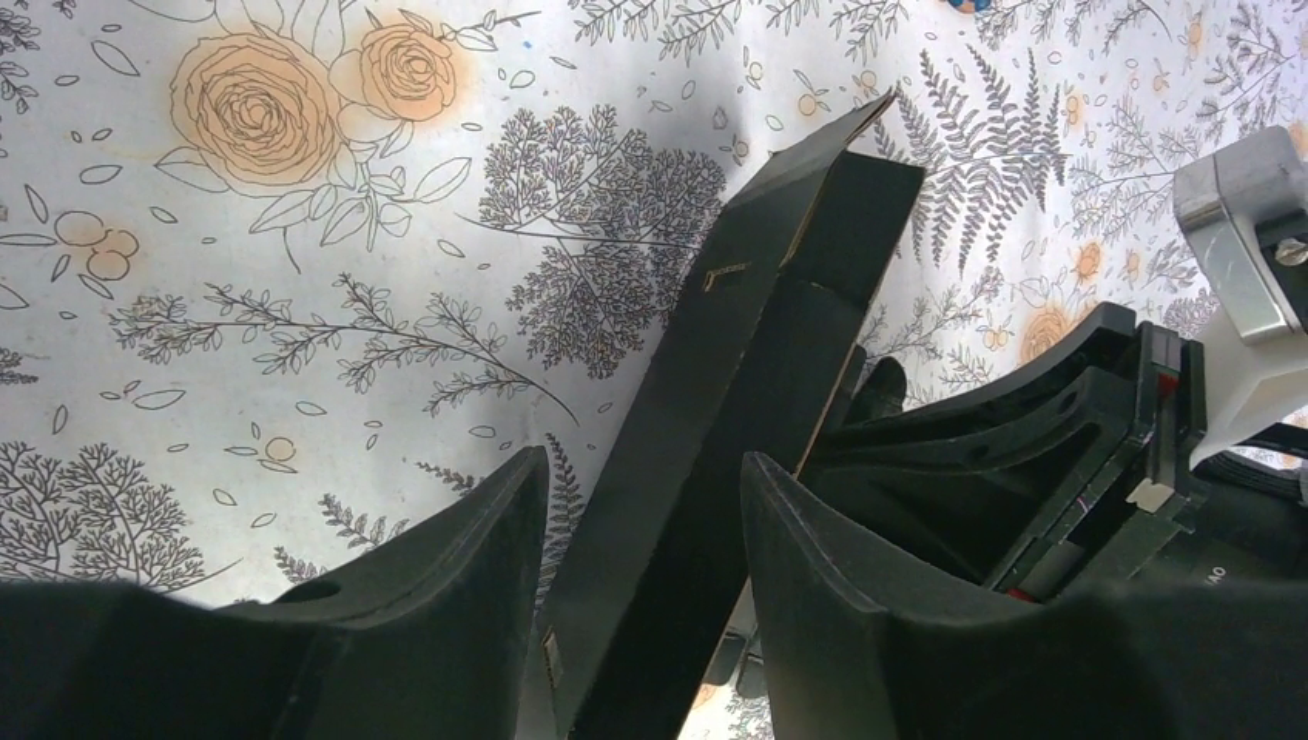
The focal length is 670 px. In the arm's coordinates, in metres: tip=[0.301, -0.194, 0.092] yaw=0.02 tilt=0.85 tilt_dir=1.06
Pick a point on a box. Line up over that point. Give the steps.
Box: pixel (756, 347)
Going straight down, the gripper lands at: (525, 396)
Error right in the picture ≈ 0.035 m
Error up in the picture ≈ 0.022 m
Picture right, in the arm's axes = (cos(yaw), sin(yaw)) = (cos(0.02), sin(0.02)) = (1.000, 0.020)
Picture up, in the arm's axes = (-sin(yaw), cos(yaw)) = (-0.020, 1.000)
Move = error right * picture right + error up * picture up = 0.035 * (1.000, 0.020) + 0.022 * (-0.020, 1.000) = (0.035, 0.023) m
Target = tip + move = (0.301, -0.194) + (0.035, 0.023) = (0.336, -0.171) m
Length of the move = sqrt(0.035^2 + 0.023^2) = 0.042 m
Lined up before the move (within 0.02 m)? 0.042 >= 0.02, so no
